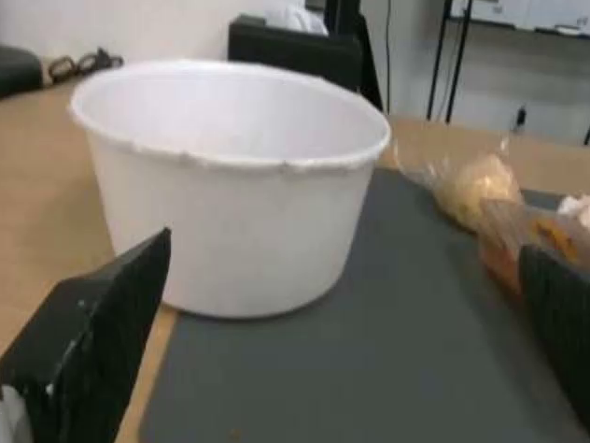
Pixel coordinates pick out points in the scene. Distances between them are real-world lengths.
### Say how far the spot at x=582, y=36 is from the spot at x=406, y=247. No need to be exact.
Roughly 296 cm.

### I need the actual distance from the spot at x=391, y=35 to the spot at x=329, y=302, not the on-screen one. No need to be exact.
Roughly 283 cm.

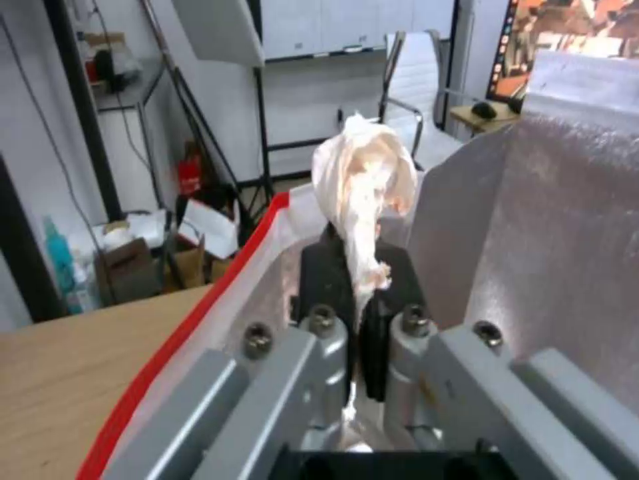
### Say how far the spot at x=510, y=261 is from the spot at x=367, y=185. No need to be exact.
Roughly 24 cm.

### I need the actual distance from the crumpled white tissue at x=363, y=193 to the spot at x=154, y=201, not the on-screen one. No need to be exact.
Roughly 175 cm.

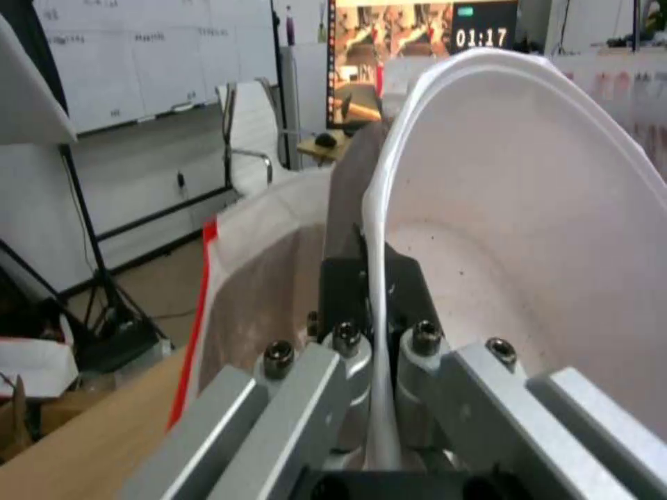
### Say how far the spot at x=33, y=126 is from the bowl at x=528, y=230. No need to be exact.
Roughly 154 cm.

### I need the actual distance from the spot at x=110, y=268 to the spot at x=458, y=154, not the on-screen one. No need to be exact.
Roughly 283 cm.

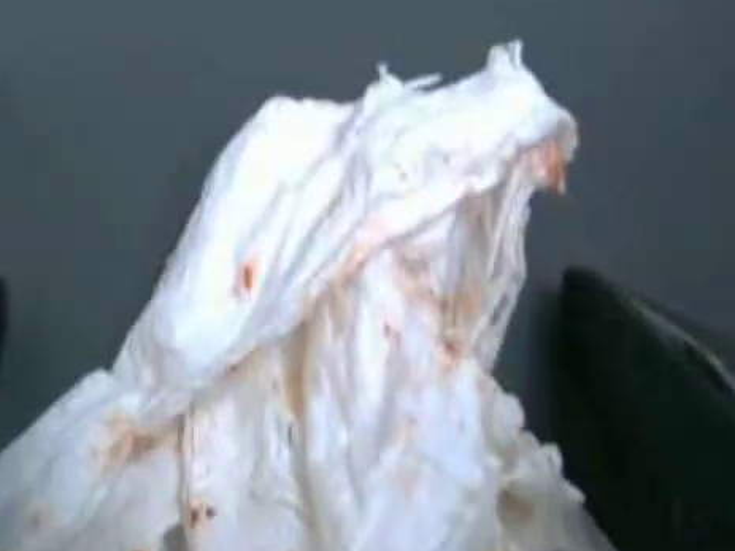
### Say how far the spot at x=643, y=410 is from the spot at x=600, y=34. No need to be exact.
Roughly 8 cm.

### I need the actual distance from the spot at x=108, y=224 to the spot at x=243, y=86, not the on-screen one. No need to be exact.
Roughly 4 cm.

